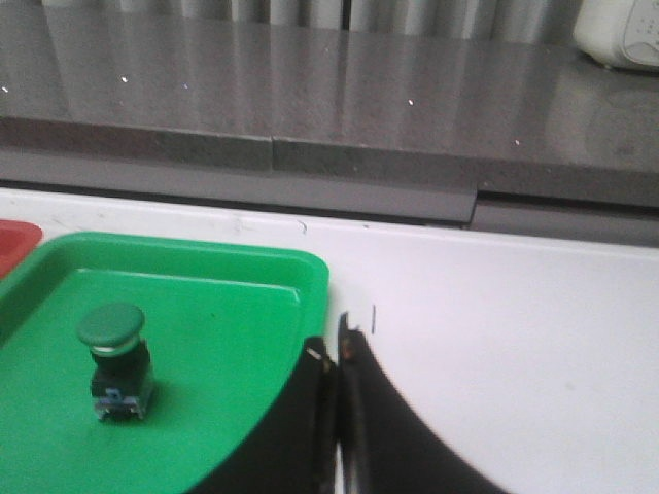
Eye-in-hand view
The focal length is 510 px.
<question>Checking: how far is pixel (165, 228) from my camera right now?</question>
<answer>Looks like 53.4cm.</answer>
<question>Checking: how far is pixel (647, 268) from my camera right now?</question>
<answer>Looks like 52.3cm.</answer>
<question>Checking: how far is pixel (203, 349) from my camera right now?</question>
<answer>Looks like 38.7cm.</answer>
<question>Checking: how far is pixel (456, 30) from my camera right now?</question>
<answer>Looks like 107.1cm.</answer>
